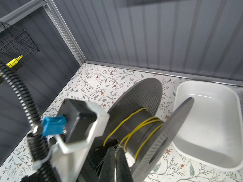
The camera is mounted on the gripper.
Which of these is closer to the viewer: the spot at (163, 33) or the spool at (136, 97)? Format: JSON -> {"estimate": "spool at (136, 97)"}
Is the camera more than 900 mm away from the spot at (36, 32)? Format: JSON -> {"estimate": false}
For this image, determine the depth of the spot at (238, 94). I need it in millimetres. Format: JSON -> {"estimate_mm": 413}
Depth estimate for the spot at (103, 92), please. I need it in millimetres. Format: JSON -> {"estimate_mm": 580}
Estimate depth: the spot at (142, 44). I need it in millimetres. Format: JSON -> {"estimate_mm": 528}
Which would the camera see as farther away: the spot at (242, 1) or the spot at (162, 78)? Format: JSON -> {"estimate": "spot at (162, 78)"}
